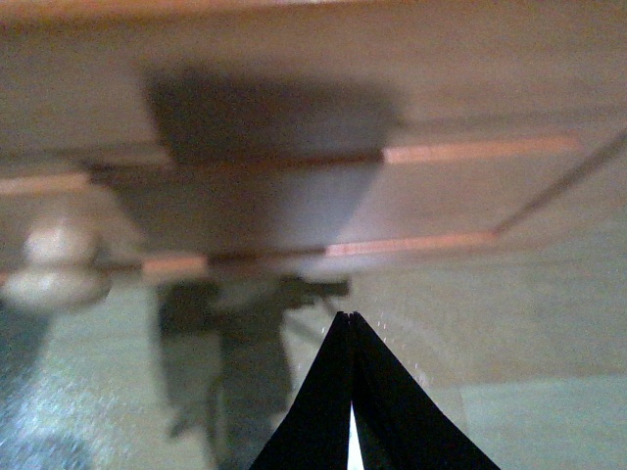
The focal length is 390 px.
The camera sees the spot at pixel (100, 411) at a depth of 0.38 m.
The spot at pixel (71, 425) appears at a camera distance of 0.38 m.
Depth comparison of the spot at pixel (395, 398) and the spot at pixel (232, 404): the farther is the spot at pixel (232, 404).
The picture puts the spot at pixel (117, 376) at a depth of 0.39 m.
